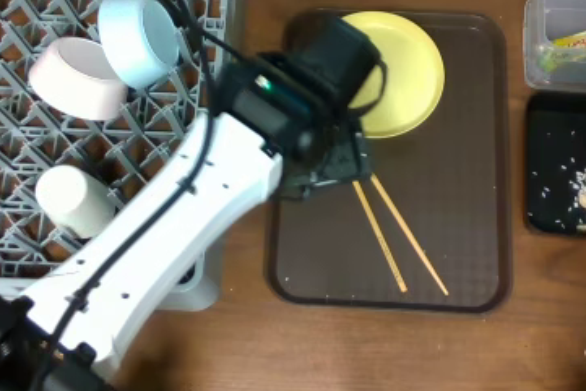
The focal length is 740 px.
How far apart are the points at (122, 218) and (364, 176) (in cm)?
29.4
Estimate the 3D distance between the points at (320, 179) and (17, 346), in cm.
30.2
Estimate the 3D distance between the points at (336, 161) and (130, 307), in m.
0.292
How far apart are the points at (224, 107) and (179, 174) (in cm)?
5.8
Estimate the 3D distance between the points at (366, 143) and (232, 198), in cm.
24.7
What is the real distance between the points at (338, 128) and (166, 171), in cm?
24.5
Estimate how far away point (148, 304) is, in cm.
45.5
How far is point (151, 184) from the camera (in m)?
0.467
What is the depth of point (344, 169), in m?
0.677
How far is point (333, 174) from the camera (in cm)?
67.8
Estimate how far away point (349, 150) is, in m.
0.680
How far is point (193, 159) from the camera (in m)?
0.476
